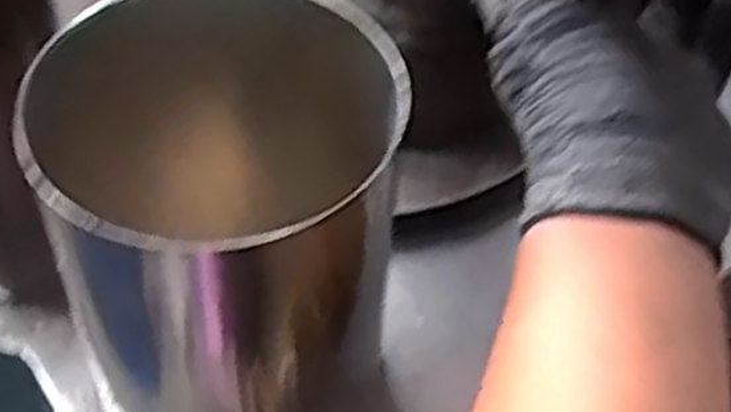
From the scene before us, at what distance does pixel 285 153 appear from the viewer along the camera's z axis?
395mm

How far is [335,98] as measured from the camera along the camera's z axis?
38.8cm

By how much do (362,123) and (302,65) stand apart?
0.102 feet

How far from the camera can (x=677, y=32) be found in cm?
41.4

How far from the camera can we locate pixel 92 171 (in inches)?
14.86

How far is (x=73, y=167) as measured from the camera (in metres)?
0.374

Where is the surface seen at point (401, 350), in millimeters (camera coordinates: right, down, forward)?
(16, 65, 474)

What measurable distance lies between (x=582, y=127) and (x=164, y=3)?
0.151 m

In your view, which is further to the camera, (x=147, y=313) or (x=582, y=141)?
(x=147, y=313)

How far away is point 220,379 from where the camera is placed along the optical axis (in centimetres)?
39.9

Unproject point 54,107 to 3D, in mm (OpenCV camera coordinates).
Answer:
(-110, -35, 369)

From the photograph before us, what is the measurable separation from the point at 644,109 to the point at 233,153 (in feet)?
0.493

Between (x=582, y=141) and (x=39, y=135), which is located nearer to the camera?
(x=582, y=141)

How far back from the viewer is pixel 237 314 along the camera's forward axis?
0.392m

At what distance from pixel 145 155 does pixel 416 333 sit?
16.0 centimetres

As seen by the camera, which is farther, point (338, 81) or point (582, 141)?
point (338, 81)

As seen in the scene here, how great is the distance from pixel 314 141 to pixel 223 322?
0.250 feet

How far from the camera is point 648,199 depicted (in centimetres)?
31.9

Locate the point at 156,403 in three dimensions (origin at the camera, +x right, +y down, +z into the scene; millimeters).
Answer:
(-80, 76, 402)

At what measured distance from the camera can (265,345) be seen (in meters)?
0.401

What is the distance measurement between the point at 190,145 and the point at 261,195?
3.3cm
